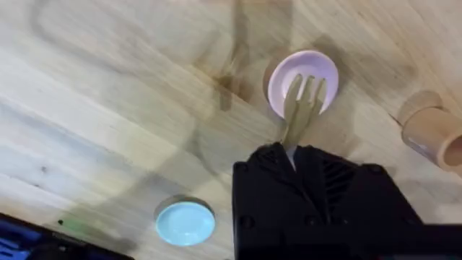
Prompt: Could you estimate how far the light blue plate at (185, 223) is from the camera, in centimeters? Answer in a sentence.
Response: Along the camera's viewing axis, the light blue plate at (185, 223) is 36.5cm out.

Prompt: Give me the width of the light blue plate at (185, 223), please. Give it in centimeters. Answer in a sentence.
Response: Side to side, the width of the light blue plate at (185, 223) is about 7.9cm.

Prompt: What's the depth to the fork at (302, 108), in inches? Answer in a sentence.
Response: The z-distance from the camera to the fork at (302, 108) is 7.7in.

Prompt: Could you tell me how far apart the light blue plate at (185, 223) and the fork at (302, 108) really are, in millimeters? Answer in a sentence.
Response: Measured in 3D, the distance from the light blue plate at (185, 223) to the fork at (302, 108) is 250mm.

